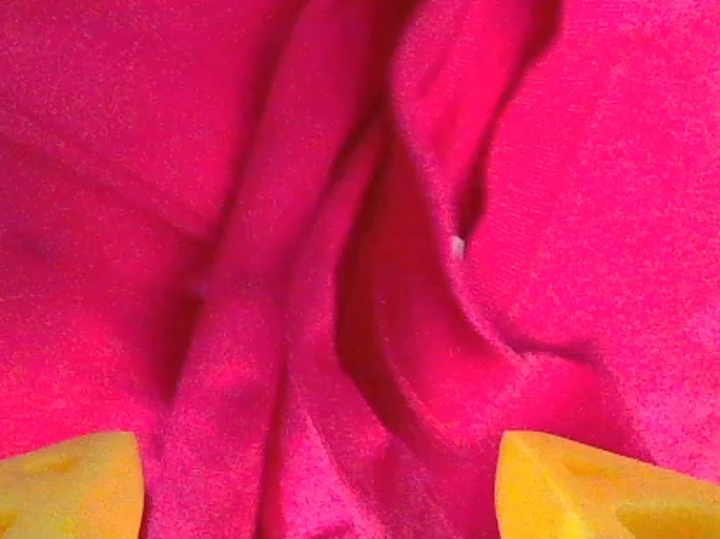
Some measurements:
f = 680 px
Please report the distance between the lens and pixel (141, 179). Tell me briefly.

Looks like 11.4 cm.

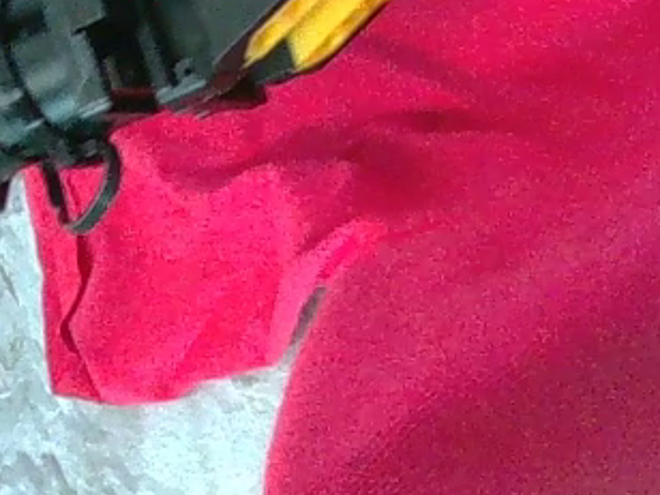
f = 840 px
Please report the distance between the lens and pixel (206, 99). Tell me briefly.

Looks like 24.5 cm.

